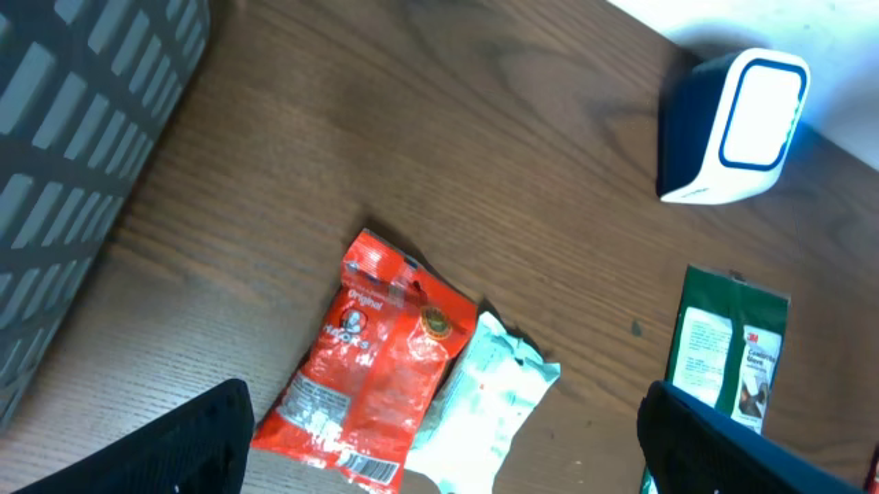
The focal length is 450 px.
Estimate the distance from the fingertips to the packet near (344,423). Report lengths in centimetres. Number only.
22.7
